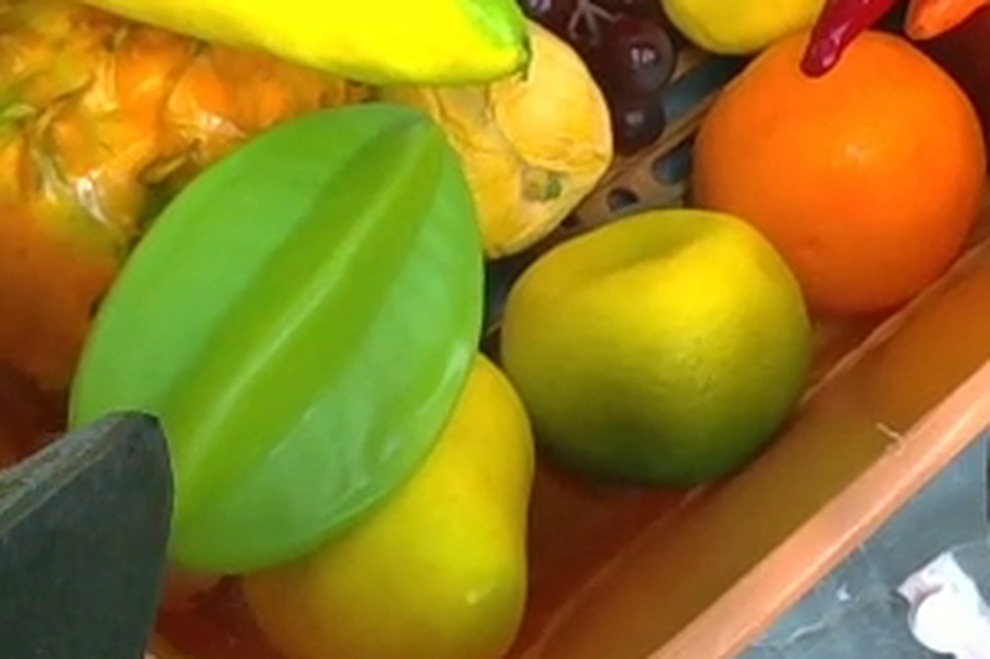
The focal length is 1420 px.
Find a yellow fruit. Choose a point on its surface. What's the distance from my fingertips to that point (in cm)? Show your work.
Where the fingertips would meet: at (574, 444), depth ~ 14.9 cm
Yellow fruit: at (391, 614), depth ~ 25.9 cm
Forward = object depth - fingertip depth = 25.9 - 14.9 = 11.0 cm
Right of the fingertips ~ -3.5 cm
Down from the fingertips ~ 4.5 cm
Straight-line distance = sqrt(forward**2 + right**2 + down**2) = sqrt(11.0**2 + (-3.5)**2 + 4.5**2) = 12.4 cm
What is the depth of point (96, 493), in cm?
12.6
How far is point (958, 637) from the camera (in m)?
0.378
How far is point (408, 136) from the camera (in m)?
0.274
